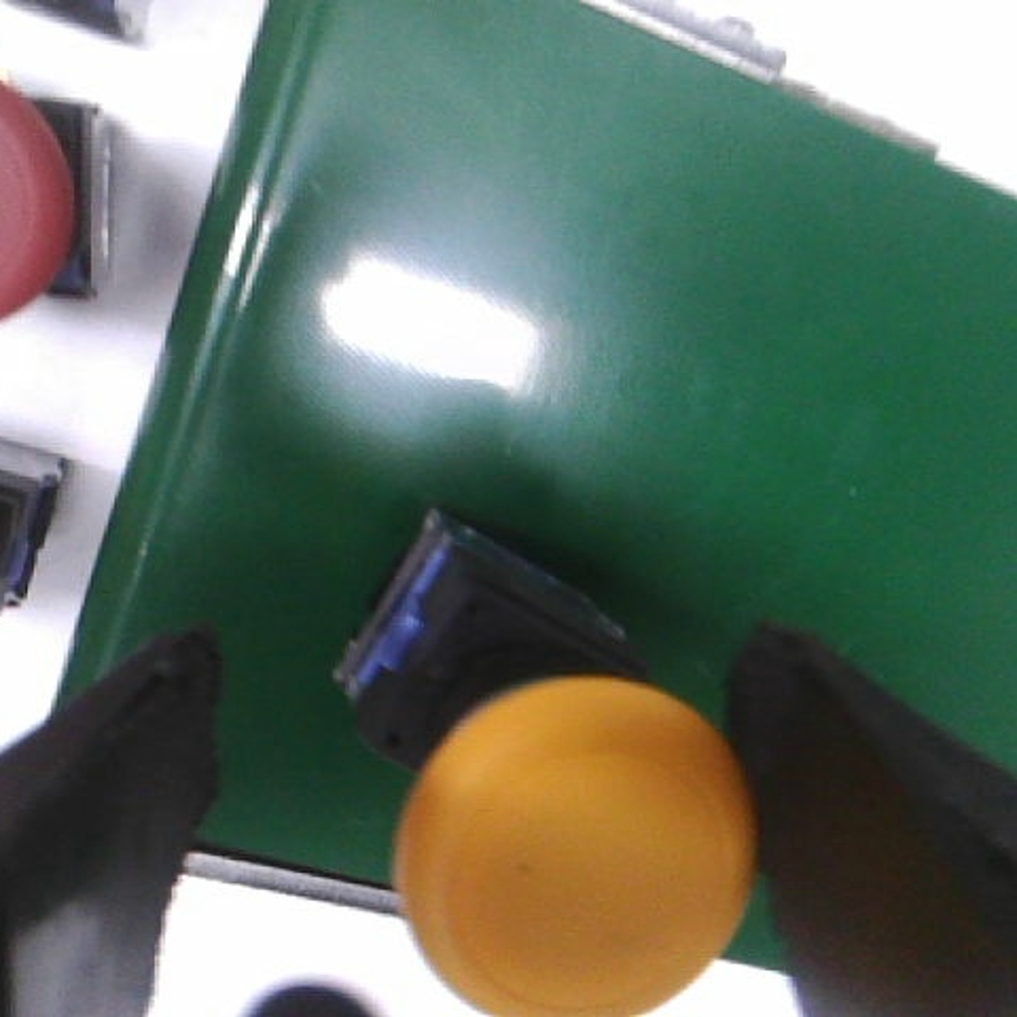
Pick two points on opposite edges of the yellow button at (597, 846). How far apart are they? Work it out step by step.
Real span ≈ 3.7 cm
Edges: (397, 846), (753, 846)
Span in pixels = 753 − 397 = 356 px
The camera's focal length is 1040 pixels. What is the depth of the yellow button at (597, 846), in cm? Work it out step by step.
Depth = focal length × real span / span in pixels = 1040 × 3.7 / 356 = 10.8 cm
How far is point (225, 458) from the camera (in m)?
0.164
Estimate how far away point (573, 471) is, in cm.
17.5
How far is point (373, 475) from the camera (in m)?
0.169
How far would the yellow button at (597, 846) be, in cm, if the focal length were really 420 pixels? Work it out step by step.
Depth = focal length × real span / span in pixels = 420 × 3.7 / 356 = 4.4 cm
